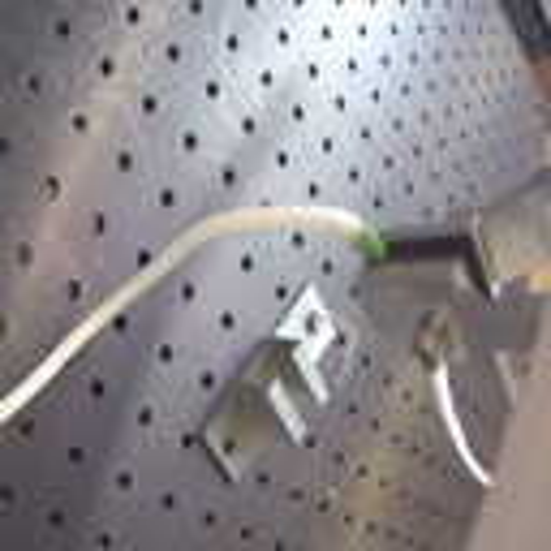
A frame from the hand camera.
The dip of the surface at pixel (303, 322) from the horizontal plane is 4°.
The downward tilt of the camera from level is 55°.
